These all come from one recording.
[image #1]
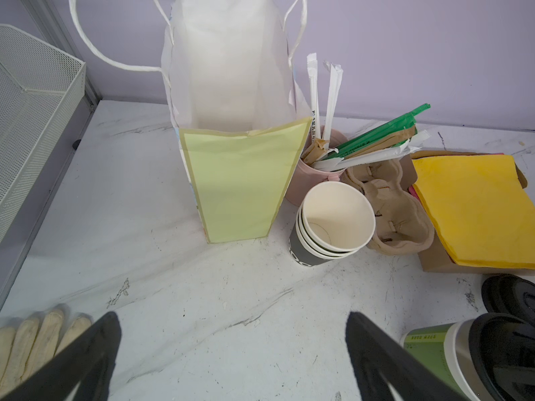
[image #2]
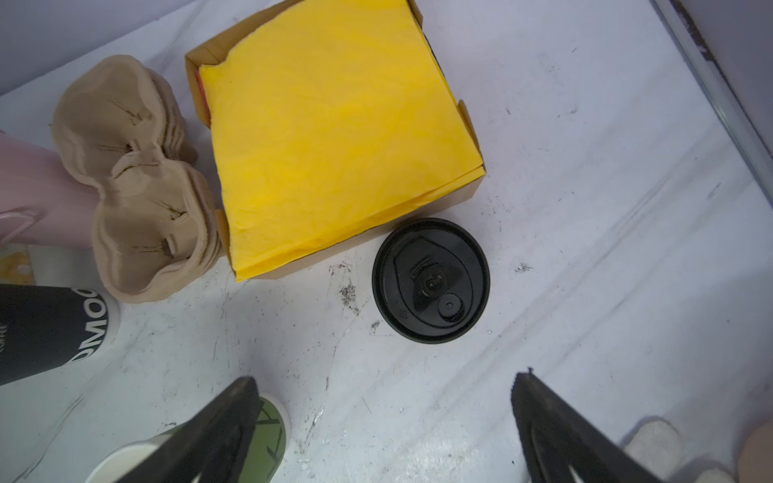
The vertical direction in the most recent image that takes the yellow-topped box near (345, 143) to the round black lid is down.
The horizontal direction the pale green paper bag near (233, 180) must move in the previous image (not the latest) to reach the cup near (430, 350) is right.
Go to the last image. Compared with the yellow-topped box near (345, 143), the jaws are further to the right in the image.
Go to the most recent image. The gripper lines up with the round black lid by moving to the right.
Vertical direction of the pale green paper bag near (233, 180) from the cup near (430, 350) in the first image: up
